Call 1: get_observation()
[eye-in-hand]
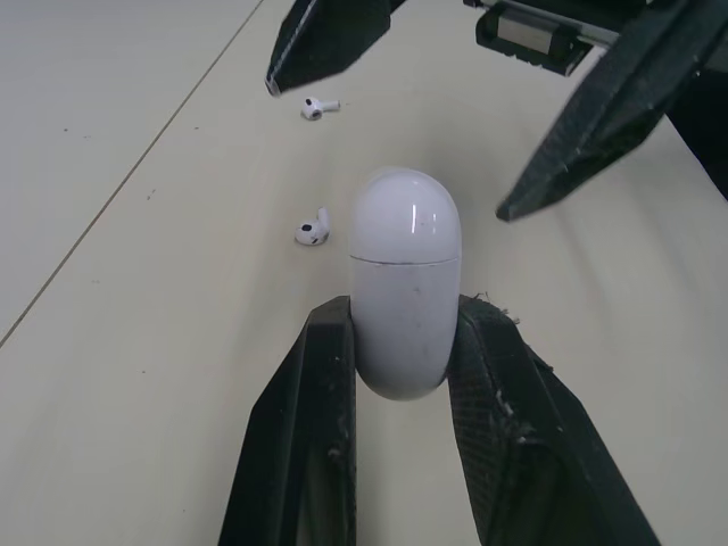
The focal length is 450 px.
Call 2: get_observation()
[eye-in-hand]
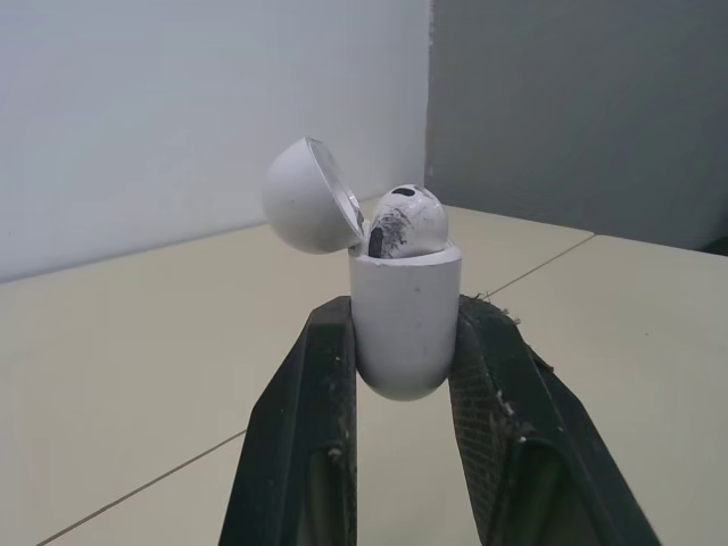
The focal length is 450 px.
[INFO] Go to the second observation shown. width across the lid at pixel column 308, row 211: 1.5 cm
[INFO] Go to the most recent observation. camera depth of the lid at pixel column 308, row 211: 7.4 cm
